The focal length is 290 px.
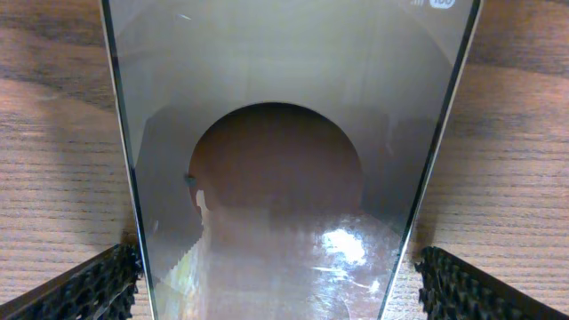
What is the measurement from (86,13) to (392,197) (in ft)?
0.299

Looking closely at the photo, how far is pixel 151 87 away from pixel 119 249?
0.053 metres

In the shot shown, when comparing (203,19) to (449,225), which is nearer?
(203,19)

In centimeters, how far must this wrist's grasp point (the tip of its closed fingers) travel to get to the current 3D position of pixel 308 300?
1.8

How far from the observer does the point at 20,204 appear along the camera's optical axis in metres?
0.087

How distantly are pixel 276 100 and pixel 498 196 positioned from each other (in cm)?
7.4

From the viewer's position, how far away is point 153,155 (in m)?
0.076

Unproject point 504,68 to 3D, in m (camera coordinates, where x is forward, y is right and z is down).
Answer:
(0.073, 0.055, -0.024)

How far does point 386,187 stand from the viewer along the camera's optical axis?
0.271 ft

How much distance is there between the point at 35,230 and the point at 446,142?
0.420ft

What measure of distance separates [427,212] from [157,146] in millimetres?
82

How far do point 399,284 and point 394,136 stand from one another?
5.8 centimetres

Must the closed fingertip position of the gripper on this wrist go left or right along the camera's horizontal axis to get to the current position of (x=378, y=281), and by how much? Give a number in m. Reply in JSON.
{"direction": "right", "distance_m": 0.032}

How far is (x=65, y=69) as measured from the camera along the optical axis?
71 mm

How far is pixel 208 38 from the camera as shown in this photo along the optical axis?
0.065 meters

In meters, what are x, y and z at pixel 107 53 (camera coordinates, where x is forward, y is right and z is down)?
(0.070, -0.044, -0.026)

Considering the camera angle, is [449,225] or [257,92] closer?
[257,92]

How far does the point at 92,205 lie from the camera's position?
8.7 centimetres

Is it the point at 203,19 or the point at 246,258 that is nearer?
the point at 203,19

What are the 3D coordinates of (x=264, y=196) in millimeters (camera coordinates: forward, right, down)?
(83, -6, 10)

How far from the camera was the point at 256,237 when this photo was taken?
0.088m

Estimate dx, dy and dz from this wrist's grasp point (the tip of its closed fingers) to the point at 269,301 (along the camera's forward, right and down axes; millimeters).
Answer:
(4, -5, 15)

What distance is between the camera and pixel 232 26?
0.064 m

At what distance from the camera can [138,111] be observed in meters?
0.072
